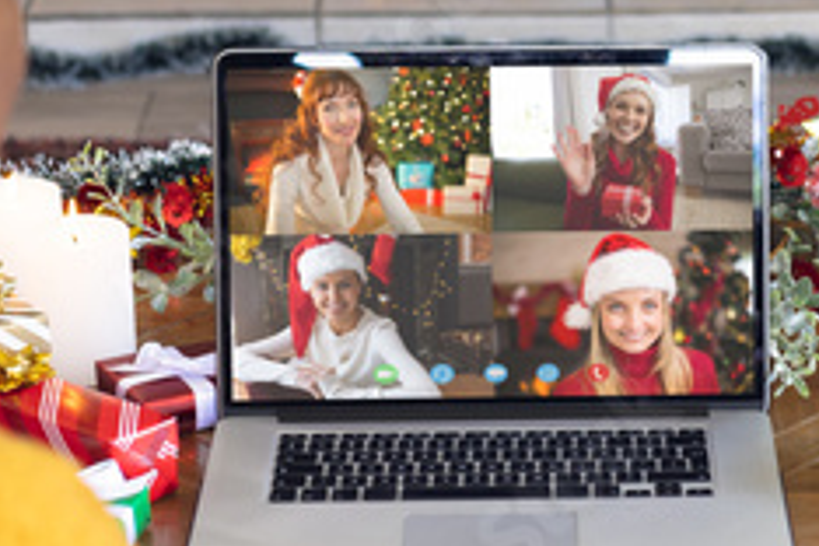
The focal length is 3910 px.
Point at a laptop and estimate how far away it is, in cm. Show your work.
Location: (491, 327)
Endpoints: (225, 376), (764, 271)
Size in the image = sqrt((764 - 225)**2 + (376 - 271)**2) = 549 px
Physical size ~ 34.7 cm
Depth = focal length * physical size / size in the image = 3910 * 34.7 / 549 = 247.1 cm
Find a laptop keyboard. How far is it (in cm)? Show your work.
Location: (488, 463)
Endpoints: (274, 470), (708, 460)
Size in the image = sqrt((708 - 274)**2 + (470 - 460)**2) = 434 px
Physical size ~ 27.1 cm
Depth = focal length * physical size / size in the image = 3910 * 27.1 / 434 = 244.1 cm
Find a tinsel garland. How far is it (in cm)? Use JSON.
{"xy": [803, 232], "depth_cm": 274.9}
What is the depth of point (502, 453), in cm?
244.7
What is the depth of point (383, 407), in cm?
248.8
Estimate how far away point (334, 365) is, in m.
2.49
